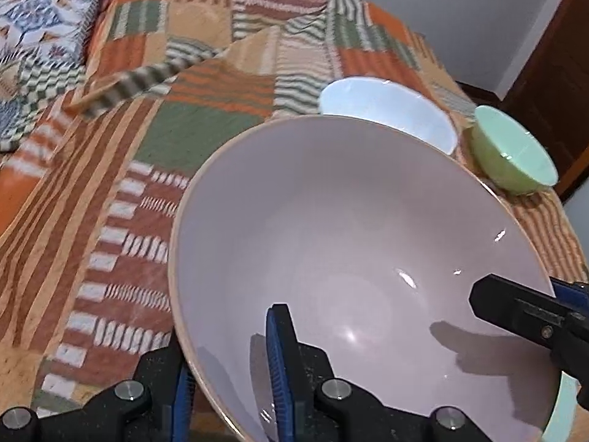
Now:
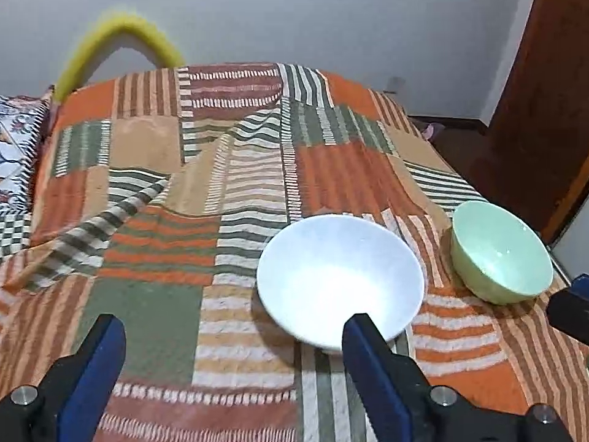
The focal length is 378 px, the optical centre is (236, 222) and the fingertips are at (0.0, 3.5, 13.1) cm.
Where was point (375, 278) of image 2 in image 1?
[418, 123]
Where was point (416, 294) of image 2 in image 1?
[451, 143]
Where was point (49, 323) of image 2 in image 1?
[113, 132]
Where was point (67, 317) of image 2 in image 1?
[134, 126]
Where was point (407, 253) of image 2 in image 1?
[442, 115]
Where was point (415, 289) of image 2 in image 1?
[449, 140]
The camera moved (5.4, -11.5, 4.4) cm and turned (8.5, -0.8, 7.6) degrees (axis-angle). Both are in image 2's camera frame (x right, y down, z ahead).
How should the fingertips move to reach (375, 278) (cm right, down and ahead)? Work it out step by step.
Same point in image 1: (418, 123)
Lens distortion: too large to triangulate
Depth by eye: about 33.9 cm
Right of the camera: about 13.2 cm
Down from the camera: about 5.4 cm
Offset = (right, down, depth) - fingertips = (13.2, 5.4, 33.9) - (0.0, 3.5, 13.1) = (13.2, 1.9, 20.8) cm
Between the fingers? no
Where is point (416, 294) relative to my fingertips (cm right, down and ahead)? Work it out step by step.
Same point in image 1: (451, 143)
Lens distortion: too large to triangulate
Depth by eye: about 28.1 cm
Right of the camera: about 14.7 cm
Down from the camera: about 6.0 cm
Offset = (right, down, depth) - fingertips = (14.7, 6.0, 28.1) - (0.0, 3.5, 13.1) = (14.7, 2.5, 15.0) cm
Between the fingers? no
